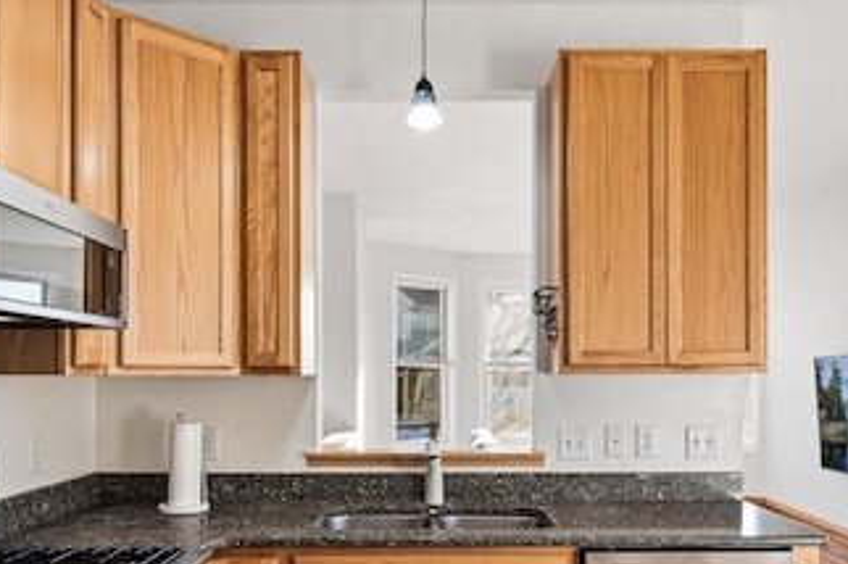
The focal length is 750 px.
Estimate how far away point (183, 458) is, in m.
2.443
